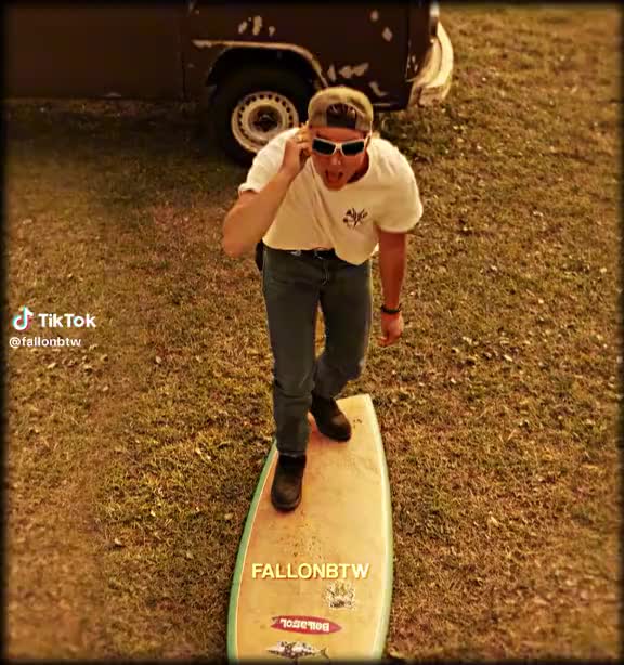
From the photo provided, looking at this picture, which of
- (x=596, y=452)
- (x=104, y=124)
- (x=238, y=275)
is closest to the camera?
(x=596, y=452)

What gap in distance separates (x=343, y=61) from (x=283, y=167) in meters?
3.79

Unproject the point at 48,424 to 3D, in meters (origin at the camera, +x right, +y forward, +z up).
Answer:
(-1.78, 5.34, -0.62)

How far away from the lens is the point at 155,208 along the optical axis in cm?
700

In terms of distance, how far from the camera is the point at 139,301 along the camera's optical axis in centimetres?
620

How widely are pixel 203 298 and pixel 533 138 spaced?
3936mm

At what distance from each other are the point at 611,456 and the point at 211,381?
2.77m

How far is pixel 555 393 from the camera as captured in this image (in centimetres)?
561

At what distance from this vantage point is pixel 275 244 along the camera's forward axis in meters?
3.85

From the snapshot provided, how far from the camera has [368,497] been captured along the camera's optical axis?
4.80m

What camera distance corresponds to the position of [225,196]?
7148 mm

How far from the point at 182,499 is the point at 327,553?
3.33 feet

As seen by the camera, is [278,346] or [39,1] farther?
[39,1]

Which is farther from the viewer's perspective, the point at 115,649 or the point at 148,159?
the point at 148,159

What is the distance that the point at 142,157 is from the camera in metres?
7.57

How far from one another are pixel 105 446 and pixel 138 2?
150 inches

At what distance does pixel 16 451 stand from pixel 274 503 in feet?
5.87

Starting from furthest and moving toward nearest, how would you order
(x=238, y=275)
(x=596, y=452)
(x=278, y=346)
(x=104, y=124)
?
(x=104, y=124)
(x=238, y=275)
(x=596, y=452)
(x=278, y=346)

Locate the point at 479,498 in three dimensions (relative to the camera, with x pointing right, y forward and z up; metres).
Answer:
(1.05, 4.96, -1.04)

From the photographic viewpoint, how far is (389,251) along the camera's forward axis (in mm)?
3961

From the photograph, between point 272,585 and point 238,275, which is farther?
point 238,275

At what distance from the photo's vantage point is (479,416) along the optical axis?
5.44m

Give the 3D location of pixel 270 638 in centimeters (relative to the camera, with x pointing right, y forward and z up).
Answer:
(-22, 413, -160)
